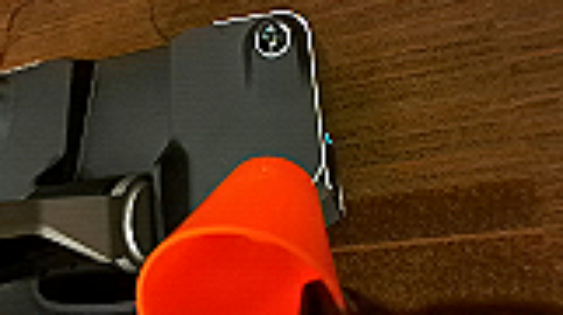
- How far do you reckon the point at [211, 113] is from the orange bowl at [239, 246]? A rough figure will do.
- 338 mm
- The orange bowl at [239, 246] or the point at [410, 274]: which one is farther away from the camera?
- the point at [410, 274]
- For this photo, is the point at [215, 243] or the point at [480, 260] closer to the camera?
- the point at [215, 243]
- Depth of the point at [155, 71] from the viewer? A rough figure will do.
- 563 mm
